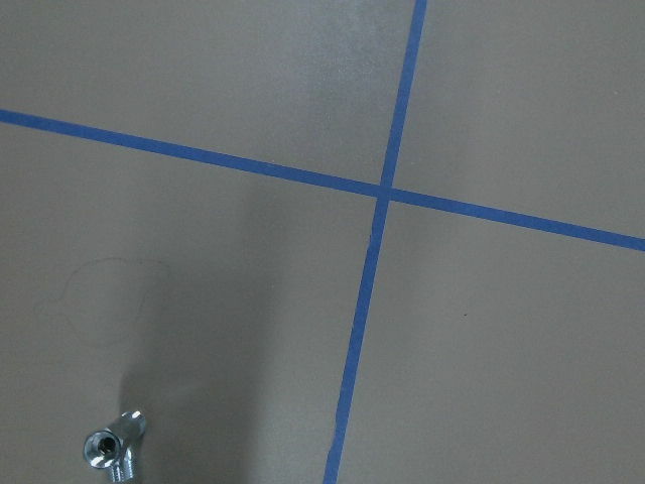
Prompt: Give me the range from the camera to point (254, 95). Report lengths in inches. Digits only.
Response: 14.9

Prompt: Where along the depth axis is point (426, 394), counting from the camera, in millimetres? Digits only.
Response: 367

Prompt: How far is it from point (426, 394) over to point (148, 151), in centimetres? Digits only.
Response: 29.4

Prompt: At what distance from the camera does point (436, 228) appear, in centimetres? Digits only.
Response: 37.7

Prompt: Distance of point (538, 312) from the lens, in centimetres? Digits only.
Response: 37.6

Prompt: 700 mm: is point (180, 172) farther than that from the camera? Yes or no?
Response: no

